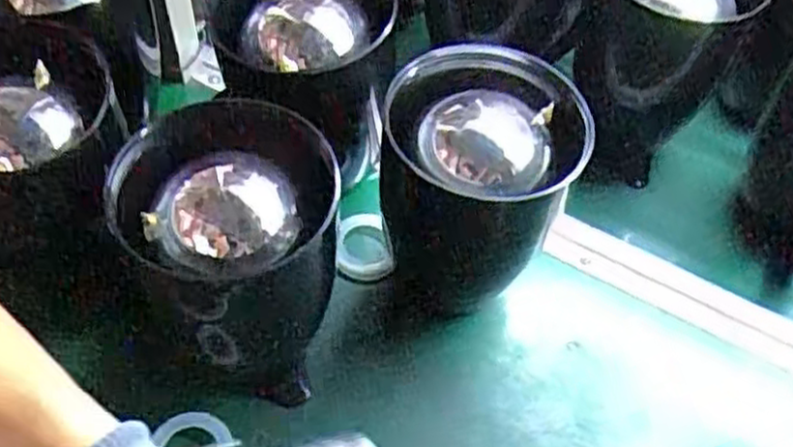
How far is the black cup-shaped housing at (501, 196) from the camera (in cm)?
54.6
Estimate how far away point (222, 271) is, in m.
0.441
